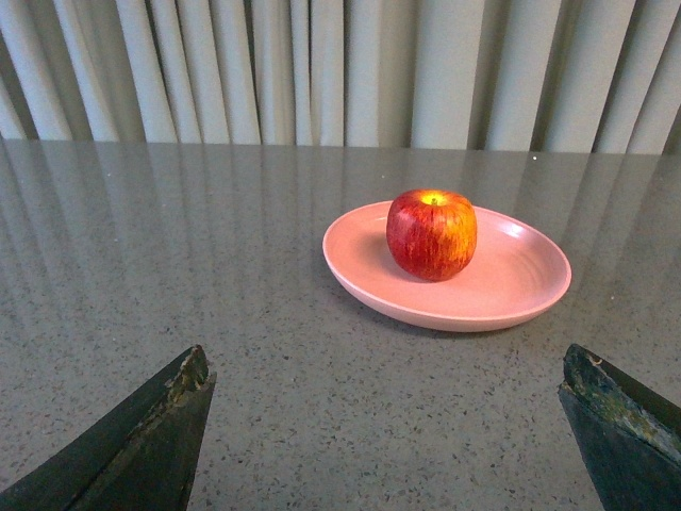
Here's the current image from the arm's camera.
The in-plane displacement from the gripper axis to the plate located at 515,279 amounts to 0.133 m right and 0.115 m down.
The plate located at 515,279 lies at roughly 0.343 m from the camera.
